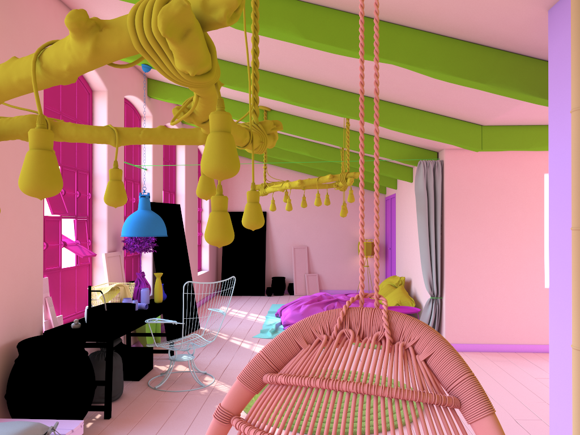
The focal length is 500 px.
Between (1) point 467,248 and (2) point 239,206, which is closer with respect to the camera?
(1) point 467,248

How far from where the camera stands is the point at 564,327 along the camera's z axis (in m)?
2.75

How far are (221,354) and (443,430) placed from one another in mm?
3502

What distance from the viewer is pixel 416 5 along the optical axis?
329cm

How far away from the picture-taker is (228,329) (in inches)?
345

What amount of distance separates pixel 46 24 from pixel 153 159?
3397 millimetres

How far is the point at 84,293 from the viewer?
6176mm

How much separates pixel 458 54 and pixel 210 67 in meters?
2.93

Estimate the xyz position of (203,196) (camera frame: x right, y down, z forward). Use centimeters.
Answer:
(-42, -13, 245)

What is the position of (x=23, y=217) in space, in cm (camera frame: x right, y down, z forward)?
(-239, -5, 450)

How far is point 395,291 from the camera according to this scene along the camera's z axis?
9.31 metres

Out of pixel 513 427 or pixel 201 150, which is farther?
pixel 201 150

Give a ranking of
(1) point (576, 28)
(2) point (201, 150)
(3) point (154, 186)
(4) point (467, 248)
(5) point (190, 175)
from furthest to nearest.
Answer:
(2) point (201, 150), (5) point (190, 175), (3) point (154, 186), (4) point (467, 248), (1) point (576, 28)

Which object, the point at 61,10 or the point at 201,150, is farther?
the point at 201,150

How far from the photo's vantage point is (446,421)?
103 centimetres

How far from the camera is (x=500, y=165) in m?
7.24

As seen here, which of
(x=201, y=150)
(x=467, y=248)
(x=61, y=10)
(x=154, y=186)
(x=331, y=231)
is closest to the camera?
(x=61, y=10)

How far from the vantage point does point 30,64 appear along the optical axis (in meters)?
1.29

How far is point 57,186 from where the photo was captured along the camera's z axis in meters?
1.25

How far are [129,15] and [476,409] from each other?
1.11m

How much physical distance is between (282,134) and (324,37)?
20.0 ft

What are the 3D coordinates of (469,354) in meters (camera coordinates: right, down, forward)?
(2.54, 1.85, 7.10)

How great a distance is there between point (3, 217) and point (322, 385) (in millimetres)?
3981
